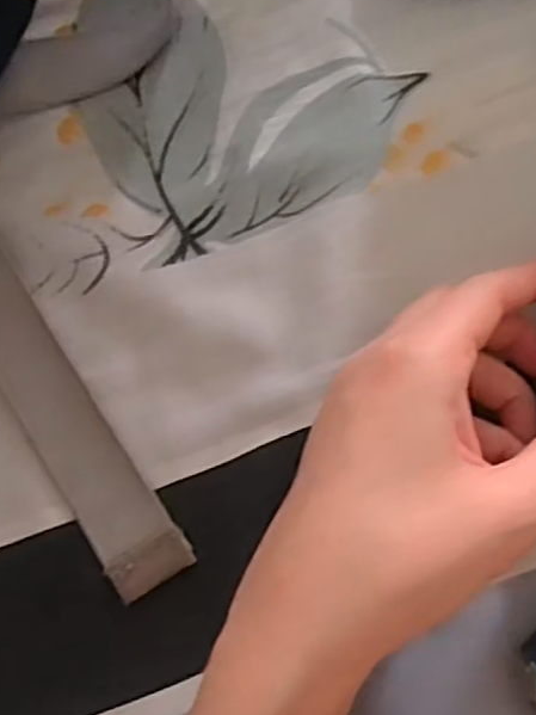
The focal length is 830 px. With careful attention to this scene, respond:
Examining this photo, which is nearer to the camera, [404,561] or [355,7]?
[404,561]

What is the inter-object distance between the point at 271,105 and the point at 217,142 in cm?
2.3

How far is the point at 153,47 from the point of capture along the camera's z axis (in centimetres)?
30.8

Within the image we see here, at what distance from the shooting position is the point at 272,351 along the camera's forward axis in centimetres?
27.0

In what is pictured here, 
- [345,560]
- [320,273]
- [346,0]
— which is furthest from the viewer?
[346,0]

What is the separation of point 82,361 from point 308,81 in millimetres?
124

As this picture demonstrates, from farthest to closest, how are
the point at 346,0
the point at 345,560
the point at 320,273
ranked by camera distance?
the point at 346,0 > the point at 320,273 > the point at 345,560

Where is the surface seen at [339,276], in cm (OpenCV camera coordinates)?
(2.4, -2.6, 27.3)

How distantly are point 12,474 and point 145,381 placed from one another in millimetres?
51

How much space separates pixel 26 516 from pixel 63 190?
11.1cm

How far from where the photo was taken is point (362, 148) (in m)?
0.284

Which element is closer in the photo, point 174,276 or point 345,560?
point 345,560

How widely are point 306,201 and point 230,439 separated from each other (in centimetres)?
8.5

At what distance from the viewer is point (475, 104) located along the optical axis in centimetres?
28.8

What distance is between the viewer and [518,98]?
285 millimetres

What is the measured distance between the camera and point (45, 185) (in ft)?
0.975

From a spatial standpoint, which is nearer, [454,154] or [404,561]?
[404,561]

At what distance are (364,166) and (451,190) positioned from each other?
0.100 ft

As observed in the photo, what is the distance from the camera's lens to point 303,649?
0.187 metres

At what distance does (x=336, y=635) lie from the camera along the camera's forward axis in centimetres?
18.8

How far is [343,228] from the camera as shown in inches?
10.90

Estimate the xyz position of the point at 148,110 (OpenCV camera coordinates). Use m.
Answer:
(-0.041, -0.086, 0.299)

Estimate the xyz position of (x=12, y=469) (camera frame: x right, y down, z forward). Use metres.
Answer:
(-0.081, 0.036, 0.270)
